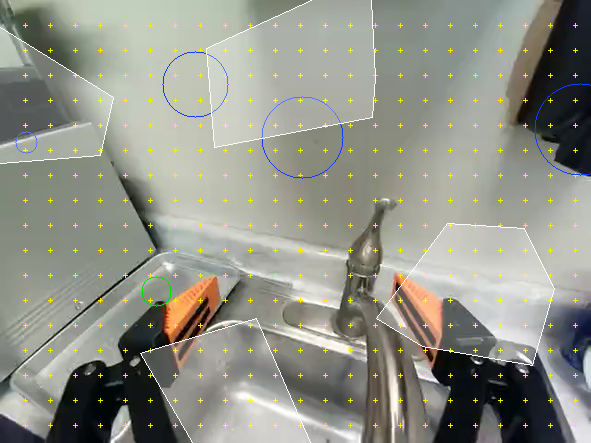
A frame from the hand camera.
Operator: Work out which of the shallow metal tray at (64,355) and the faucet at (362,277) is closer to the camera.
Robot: The faucet
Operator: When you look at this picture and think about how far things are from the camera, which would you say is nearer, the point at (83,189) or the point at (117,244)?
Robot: The point at (83,189)
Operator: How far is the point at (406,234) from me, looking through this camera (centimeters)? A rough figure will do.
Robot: 38 cm
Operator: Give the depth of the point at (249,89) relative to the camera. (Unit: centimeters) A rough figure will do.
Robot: 32 cm
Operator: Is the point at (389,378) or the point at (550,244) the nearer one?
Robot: The point at (389,378)
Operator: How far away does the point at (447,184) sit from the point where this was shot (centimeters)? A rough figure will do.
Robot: 32 cm
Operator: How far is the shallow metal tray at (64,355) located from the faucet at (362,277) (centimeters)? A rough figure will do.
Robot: 51 cm
